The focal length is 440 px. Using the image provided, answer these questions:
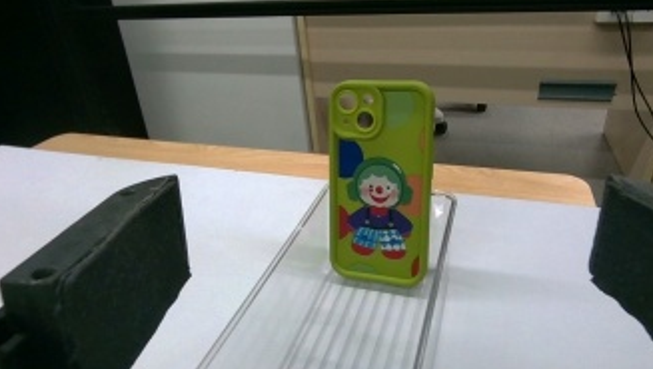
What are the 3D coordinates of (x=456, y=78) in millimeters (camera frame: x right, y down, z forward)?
(434, -354, 1412)

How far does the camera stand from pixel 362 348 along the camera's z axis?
290mm

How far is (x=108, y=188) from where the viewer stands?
1.713ft

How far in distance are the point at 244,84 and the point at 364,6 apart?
0.737m

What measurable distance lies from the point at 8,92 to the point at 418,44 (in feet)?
4.544

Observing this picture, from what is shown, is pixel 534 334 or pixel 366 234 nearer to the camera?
pixel 534 334

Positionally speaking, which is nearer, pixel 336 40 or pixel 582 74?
pixel 582 74

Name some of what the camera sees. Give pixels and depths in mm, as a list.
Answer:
- tray (326, 344): 296 mm
- phone case (380, 184): 315 mm

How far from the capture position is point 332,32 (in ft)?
4.835

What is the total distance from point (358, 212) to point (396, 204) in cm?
3.0

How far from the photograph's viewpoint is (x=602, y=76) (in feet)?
4.085

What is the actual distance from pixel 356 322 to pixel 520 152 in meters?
1.710

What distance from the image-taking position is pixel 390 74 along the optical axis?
148.9cm

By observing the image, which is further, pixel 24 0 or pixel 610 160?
pixel 610 160

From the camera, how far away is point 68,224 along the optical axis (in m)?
0.465

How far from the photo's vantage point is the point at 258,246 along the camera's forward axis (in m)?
0.399

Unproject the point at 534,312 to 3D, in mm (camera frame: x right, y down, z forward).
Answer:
(145, 89, 299)

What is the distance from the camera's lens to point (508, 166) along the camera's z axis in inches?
67.42
